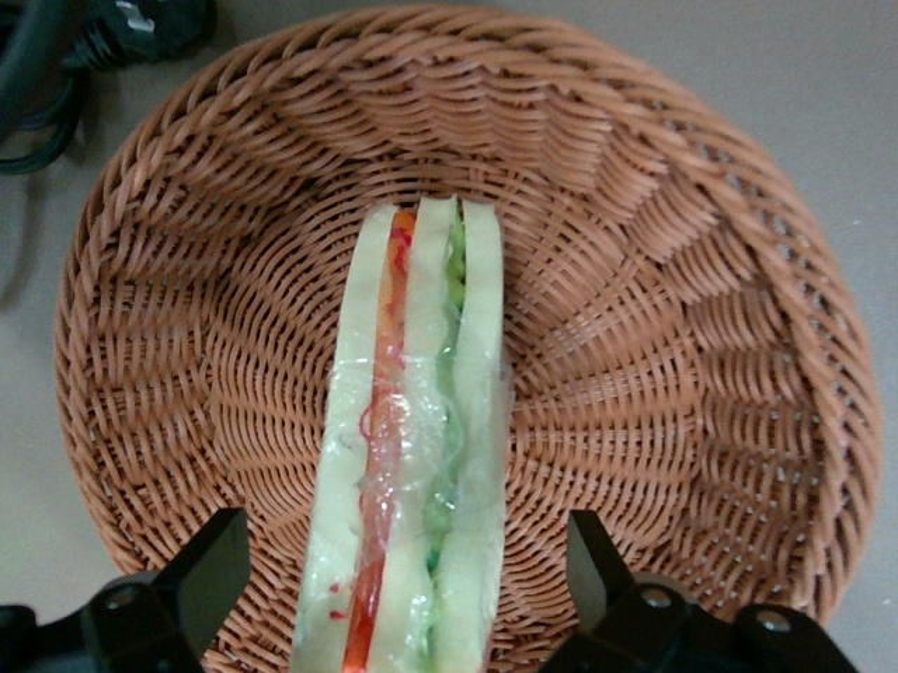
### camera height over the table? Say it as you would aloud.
twenty-two centimetres

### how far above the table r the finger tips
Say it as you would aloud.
eight centimetres

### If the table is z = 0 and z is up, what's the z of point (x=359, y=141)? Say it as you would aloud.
two centimetres

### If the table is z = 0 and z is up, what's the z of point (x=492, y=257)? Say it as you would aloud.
five centimetres

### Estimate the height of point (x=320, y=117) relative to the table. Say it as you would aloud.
four centimetres

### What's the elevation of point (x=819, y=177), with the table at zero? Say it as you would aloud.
zero centimetres

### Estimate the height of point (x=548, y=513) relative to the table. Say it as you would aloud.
two centimetres

